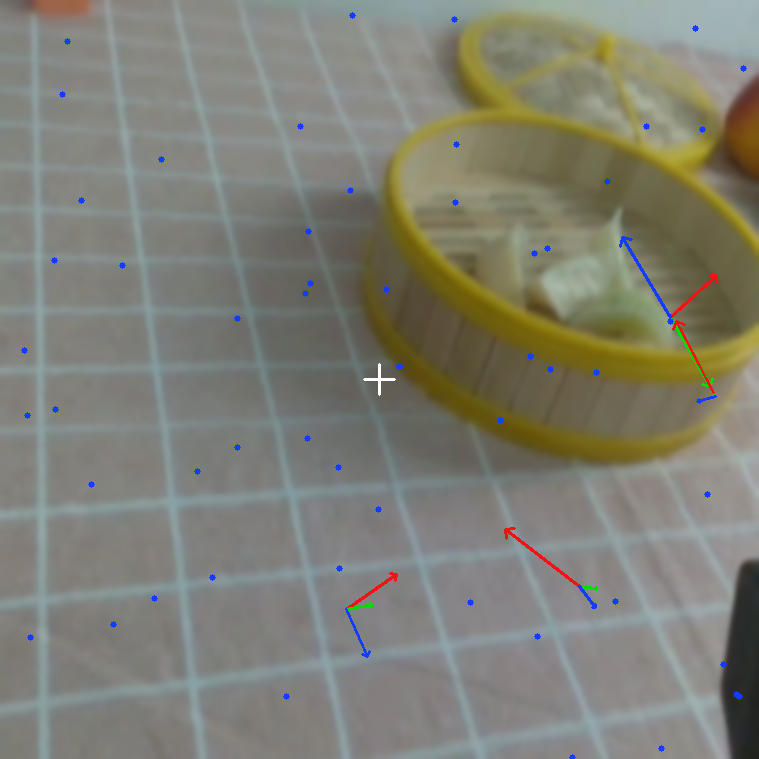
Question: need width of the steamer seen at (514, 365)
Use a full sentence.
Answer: The breadth of the steamer seen at (514, 365) is about 7.7 in.

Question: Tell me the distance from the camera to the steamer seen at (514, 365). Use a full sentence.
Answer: In camera coordinates, the steamer seen at (514, 365) has a depth of 16.9 in.

